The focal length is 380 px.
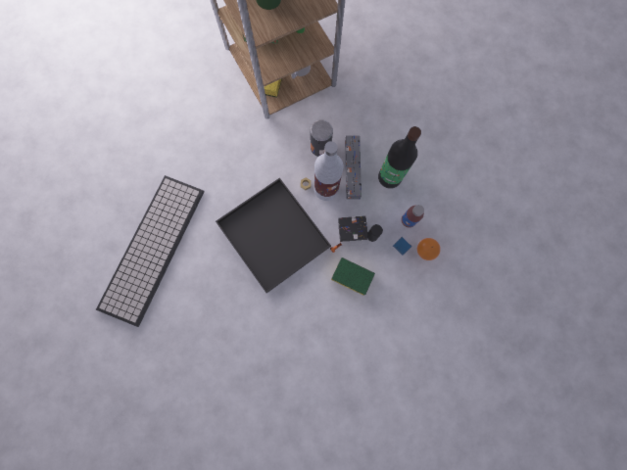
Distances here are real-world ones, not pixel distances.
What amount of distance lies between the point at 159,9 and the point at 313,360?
1.265m

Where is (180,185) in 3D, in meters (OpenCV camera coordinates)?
(-0.400, -0.149, 1.175)

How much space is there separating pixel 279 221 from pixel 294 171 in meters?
0.168

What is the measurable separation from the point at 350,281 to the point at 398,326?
7.58 inches

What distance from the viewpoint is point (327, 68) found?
1.282m

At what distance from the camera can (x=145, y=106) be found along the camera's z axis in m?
1.248

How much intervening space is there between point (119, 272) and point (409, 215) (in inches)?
33.45

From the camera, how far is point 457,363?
42.66 inches

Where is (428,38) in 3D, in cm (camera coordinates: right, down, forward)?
(39.9, -67.7, 130.9)

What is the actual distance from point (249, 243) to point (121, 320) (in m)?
0.412

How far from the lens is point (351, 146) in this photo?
1.184 meters

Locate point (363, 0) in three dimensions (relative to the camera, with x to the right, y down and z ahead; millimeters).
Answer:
(179, -822, 1339)

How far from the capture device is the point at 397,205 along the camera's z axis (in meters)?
1.182

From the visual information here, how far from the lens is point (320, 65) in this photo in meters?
1.274

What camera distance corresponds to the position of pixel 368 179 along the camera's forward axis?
1.199 meters

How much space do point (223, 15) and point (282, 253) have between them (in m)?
0.718

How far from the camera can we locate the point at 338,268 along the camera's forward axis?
1.110 meters

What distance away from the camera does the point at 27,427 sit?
1048mm
